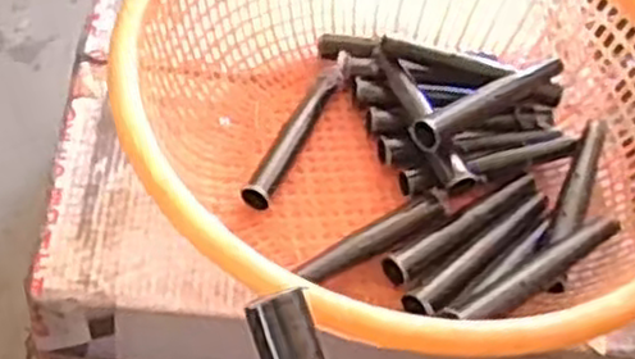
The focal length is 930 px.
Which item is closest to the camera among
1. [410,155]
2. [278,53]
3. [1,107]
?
[410,155]

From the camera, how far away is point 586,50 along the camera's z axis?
757 millimetres

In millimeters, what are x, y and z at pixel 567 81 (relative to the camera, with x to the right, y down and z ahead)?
(204, -81, 774)

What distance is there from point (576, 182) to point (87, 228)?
357 millimetres

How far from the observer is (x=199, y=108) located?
72.8 cm

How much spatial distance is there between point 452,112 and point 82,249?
284mm

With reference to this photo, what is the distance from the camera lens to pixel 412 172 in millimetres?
698

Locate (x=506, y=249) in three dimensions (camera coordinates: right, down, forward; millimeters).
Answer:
(136, 50, 685)

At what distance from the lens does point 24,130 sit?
104.8 centimetres

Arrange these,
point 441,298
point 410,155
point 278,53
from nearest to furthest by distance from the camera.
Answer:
point 441,298 < point 410,155 < point 278,53

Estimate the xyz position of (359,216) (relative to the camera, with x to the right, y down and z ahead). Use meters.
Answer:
(0.031, 0.027, 0.701)

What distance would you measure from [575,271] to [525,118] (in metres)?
0.14

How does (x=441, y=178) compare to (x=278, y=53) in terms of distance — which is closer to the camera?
(x=441, y=178)

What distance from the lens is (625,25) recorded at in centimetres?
72.2

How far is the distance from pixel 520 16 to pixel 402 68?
11.7 cm

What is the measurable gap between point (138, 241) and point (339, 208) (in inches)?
6.02

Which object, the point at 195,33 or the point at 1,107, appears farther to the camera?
the point at 1,107

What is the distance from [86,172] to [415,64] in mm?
270

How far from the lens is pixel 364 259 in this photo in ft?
2.14

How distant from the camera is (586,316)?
554 mm

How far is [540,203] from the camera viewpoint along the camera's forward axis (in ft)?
2.32

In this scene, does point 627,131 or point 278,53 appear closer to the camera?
point 627,131

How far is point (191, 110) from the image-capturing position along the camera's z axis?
72.0cm
